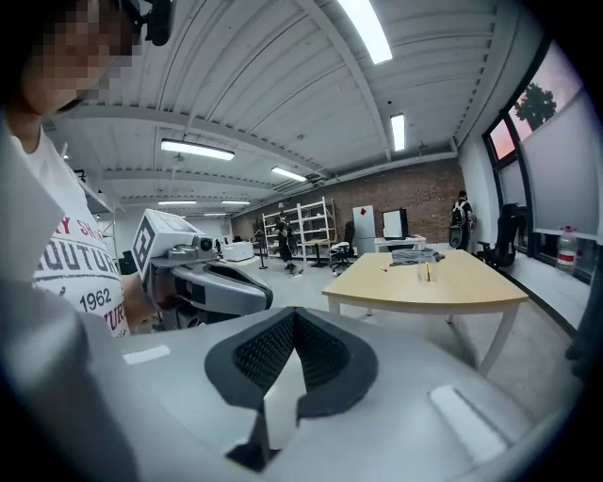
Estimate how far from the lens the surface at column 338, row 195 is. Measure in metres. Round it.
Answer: 4.75 m.
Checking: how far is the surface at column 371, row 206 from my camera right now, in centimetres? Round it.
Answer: 357 cm.
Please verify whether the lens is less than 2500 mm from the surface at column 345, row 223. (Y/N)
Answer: N.
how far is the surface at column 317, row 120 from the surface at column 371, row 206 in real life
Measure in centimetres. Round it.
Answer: 255 cm.
